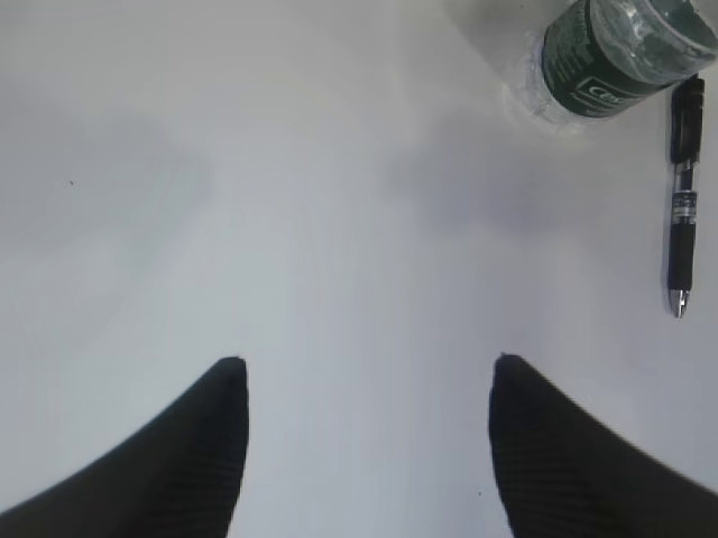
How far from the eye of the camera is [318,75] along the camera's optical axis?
313 millimetres

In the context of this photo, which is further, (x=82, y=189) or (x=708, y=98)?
(x=708, y=98)

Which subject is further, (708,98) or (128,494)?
(708,98)

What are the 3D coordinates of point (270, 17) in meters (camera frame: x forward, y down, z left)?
(0.312, -0.132, 0.050)

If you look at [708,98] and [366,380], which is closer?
[366,380]

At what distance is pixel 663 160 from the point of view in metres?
0.33

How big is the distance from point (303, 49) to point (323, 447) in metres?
0.22

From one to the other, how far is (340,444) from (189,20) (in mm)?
249

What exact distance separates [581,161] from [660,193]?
50 millimetres

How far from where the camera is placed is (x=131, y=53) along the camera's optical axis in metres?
0.31

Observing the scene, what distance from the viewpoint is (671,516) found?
64mm

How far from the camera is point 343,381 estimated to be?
307 millimetres

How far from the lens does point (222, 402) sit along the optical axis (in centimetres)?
10.0

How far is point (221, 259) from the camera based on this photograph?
30.5cm

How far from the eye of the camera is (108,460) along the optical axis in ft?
0.26

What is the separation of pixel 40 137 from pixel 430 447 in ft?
0.89

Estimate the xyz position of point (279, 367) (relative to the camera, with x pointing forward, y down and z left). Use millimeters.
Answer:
(305, 64, 44)

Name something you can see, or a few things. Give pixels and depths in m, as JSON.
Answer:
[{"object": "bottle", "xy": [628, 52], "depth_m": 0.233}]
